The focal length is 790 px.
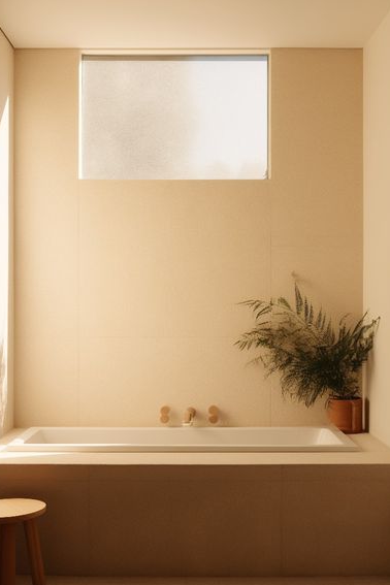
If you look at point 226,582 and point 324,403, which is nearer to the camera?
point 226,582

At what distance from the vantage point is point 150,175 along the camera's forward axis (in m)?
4.52

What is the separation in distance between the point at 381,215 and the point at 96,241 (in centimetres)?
157

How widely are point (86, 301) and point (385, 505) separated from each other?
1.96 meters

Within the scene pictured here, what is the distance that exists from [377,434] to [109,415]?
1468mm

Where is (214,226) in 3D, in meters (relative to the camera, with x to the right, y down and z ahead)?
(0.11, -0.37, 4.50)

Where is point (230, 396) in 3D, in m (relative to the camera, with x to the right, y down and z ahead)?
(0.20, 0.59, 4.50)

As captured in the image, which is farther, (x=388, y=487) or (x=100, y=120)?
(x=100, y=120)

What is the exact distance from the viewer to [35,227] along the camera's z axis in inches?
177

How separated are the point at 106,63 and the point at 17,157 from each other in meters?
0.75

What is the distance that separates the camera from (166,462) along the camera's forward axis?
3501mm

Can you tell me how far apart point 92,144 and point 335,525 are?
8.08ft

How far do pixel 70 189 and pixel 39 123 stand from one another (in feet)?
1.37

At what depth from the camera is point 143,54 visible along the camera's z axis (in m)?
4.51

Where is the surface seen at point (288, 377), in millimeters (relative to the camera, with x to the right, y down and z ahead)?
(518, 470, 4419)

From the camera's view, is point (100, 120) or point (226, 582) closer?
point (226, 582)

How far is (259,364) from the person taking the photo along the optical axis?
14.8 feet

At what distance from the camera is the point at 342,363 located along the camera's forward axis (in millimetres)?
4347

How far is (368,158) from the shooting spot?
4362 millimetres

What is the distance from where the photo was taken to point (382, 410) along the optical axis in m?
4.06

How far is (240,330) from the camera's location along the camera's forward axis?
4.50 m
